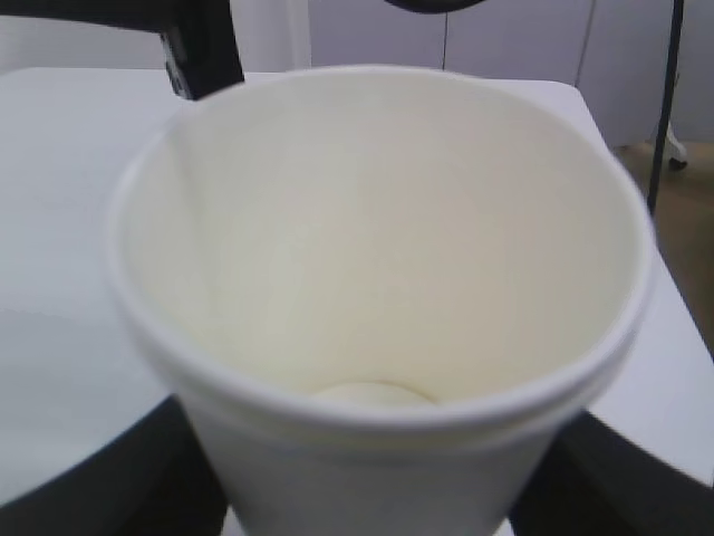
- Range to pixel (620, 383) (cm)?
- 23.1cm
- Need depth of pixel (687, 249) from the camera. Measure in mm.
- 1392mm
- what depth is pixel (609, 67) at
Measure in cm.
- 144.0cm
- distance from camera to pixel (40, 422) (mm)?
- 216mm
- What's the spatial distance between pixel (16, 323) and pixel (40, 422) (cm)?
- 6.9cm
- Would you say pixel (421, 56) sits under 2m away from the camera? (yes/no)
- yes
